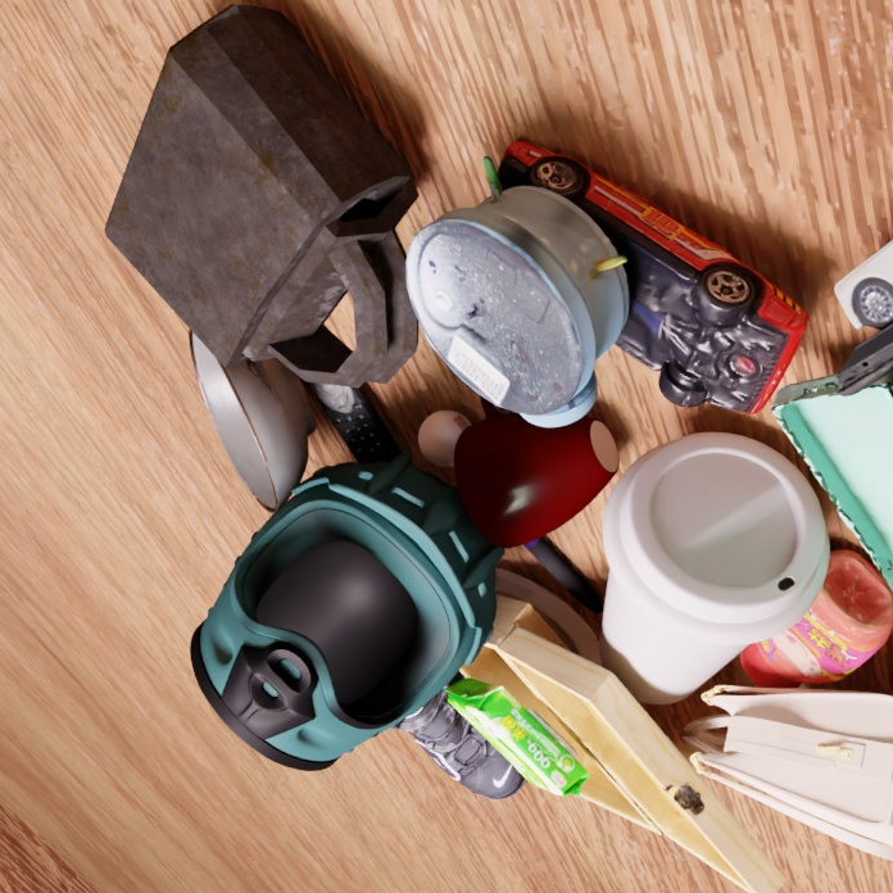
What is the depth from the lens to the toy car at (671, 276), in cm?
63.1
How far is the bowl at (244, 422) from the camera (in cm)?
88.4
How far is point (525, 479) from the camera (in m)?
0.728
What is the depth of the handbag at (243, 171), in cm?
70.4
